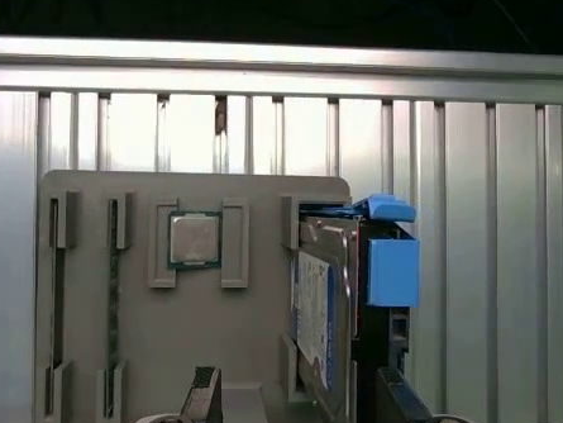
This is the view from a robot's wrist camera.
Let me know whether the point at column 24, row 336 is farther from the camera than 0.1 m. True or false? true
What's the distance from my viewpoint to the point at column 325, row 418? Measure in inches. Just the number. 9.4
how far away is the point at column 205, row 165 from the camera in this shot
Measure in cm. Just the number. 34.7
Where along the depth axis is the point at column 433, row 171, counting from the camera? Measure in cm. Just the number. 36.9
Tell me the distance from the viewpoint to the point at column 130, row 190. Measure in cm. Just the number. 33.1
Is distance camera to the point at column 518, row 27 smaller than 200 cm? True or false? true
